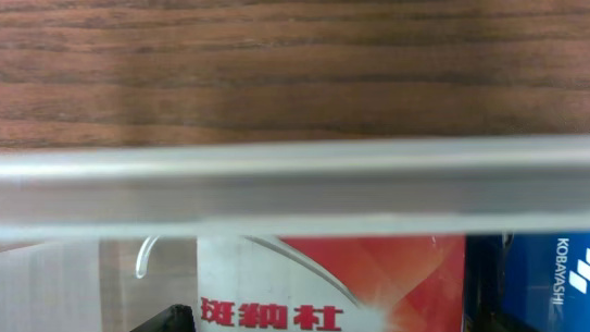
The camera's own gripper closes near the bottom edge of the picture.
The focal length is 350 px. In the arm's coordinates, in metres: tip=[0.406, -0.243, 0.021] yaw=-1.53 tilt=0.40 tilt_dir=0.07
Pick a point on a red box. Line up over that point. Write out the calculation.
Red box: at (334, 277)
Going straight down, the gripper lands at: (322, 321)
Error right in the image ≈ 0.004 m
Error up in the image ≈ 0.018 m
Image right, in the arm's axes = (cos(yaw), sin(yaw)) = (cos(-1.53), sin(-1.53)) = (0.041, -0.999)
Image up, in the arm's axes = (-sin(yaw), cos(yaw)) = (0.999, 0.041)
Move = error right × image right + error up × image up = 0.004 × (0.041, -0.999) + 0.018 × (0.999, 0.041) = (0.018, -0.003) m
New position = tip + move = (0.406, -0.243) + (0.018, -0.003) = (0.424, -0.246) m
Length of the move = √(0.018² + (-0.003)²) = 0.018 m
Already lined up (within 0.02 m)? 0.018 < 0.02, so yes
